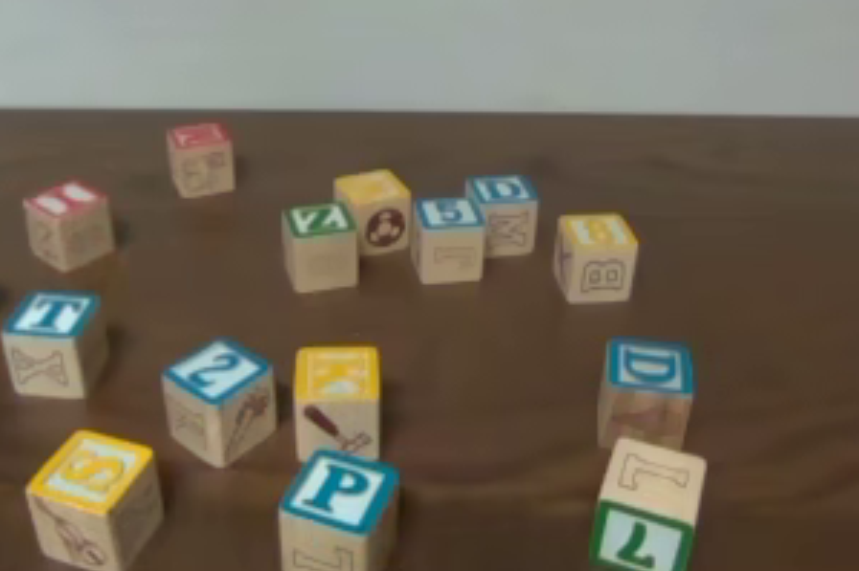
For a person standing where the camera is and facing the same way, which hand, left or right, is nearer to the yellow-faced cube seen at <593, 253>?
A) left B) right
B) right

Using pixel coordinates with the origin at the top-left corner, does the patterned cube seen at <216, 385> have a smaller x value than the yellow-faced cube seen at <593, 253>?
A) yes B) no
A) yes

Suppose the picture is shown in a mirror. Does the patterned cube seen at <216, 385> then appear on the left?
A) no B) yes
A) no

